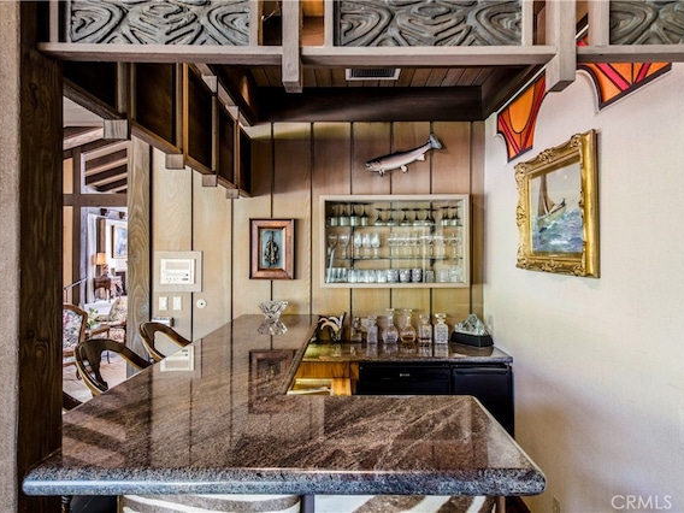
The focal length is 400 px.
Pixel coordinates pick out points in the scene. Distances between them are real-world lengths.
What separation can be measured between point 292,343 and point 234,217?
5.17 feet

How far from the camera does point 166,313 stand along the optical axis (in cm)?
332

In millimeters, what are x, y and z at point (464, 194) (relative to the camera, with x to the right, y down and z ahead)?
(1017, -517, 3321)

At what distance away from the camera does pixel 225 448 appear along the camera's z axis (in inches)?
38.4

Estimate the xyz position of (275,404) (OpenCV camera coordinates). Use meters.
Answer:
(-0.22, 0.48, 1.28)

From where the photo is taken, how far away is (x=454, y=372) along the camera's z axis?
291cm

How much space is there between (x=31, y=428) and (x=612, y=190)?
2222 millimetres

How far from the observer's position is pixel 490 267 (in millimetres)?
3244

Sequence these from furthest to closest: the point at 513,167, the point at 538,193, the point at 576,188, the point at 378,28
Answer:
the point at 513,167 > the point at 538,193 > the point at 576,188 > the point at 378,28

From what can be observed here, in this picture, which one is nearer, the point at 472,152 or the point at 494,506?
the point at 494,506

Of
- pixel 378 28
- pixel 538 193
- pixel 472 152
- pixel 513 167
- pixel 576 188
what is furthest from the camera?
pixel 472 152

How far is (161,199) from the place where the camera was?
3.32 metres

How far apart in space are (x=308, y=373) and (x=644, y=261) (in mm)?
2170

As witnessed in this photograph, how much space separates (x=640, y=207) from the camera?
1.59 metres

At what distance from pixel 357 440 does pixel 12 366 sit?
0.84 metres

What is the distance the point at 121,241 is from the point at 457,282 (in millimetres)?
10274

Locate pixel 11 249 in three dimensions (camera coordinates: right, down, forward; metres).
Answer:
(-0.77, -0.02, 0.90)

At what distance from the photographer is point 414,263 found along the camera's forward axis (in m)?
3.36

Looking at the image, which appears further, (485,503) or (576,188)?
(576,188)

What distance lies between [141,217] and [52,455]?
265 centimetres

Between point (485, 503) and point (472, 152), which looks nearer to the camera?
point (485, 503)

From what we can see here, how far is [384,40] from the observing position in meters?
0.96

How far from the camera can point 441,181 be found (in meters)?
3.39
